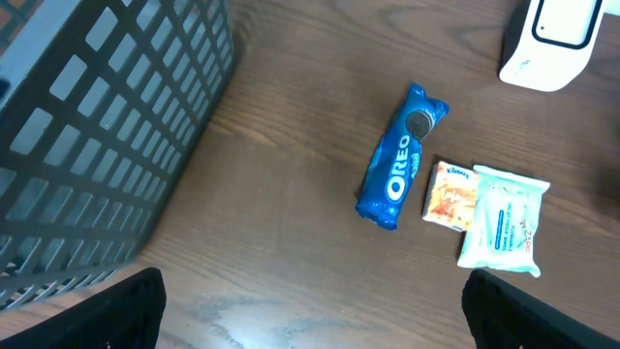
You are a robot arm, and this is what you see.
The photo places the spot at (291, 313) at a depth of 365 mm.
The depth of the spot at (370, 63) is 451 mm.
Of the spot at (552, 188) and the spot at (54, 135), the one in front from the camera's view is the spot at (54, 135).
Depth-wise, of the spot at (462, 178) and the spot at (117, 226), the nearer is the spot at (117, 226).
The distance between the lens and the spot at (129, 210) is 306 mm.
The 3D distance between the spot at (552, 188) and the spot at (117, 226) comes to 510 mm.
